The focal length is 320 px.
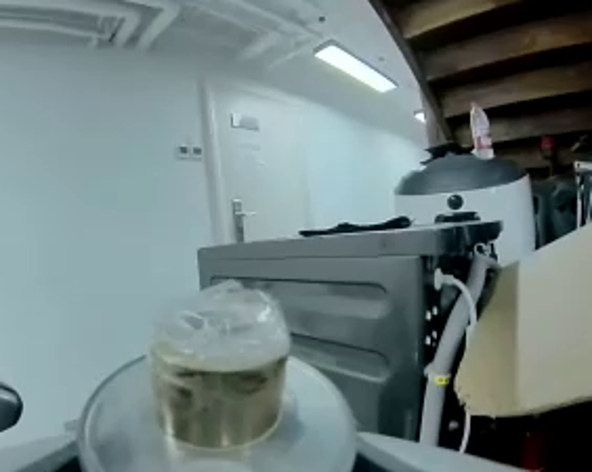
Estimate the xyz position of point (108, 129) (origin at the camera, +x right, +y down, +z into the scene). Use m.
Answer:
(-1.119, -0.697, 1.706)

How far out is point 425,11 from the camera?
4.761 ft

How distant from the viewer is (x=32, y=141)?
135.6 cm

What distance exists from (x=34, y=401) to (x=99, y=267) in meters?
0.885

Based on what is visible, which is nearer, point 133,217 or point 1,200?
point 1,200

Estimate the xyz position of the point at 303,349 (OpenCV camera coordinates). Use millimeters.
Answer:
(17, 189, 518)

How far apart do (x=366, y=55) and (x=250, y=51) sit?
1.362 meters

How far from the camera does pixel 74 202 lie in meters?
1.529

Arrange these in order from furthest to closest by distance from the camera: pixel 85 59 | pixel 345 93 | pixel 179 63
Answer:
pixel 345 93 > pixel 179 63 > pixel 85 59

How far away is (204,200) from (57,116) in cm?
111.8

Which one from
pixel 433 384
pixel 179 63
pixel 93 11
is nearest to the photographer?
pixel 433 384

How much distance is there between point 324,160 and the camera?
3.336 m

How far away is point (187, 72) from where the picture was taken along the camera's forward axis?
7.137 feet

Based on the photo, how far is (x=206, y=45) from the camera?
2.325 m

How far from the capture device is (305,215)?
119.79 inches

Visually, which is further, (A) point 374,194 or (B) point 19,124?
(A) point 374,194

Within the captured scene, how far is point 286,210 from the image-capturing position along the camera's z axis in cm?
285.9

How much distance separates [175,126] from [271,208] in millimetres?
1045

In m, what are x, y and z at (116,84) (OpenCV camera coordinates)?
(-1.095, -1.012, 1.753)

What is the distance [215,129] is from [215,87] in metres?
0.362

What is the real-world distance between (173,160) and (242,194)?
24.87 inches

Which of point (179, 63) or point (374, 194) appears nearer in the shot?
point (179, 63)

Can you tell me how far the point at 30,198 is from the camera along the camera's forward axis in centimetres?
133.8
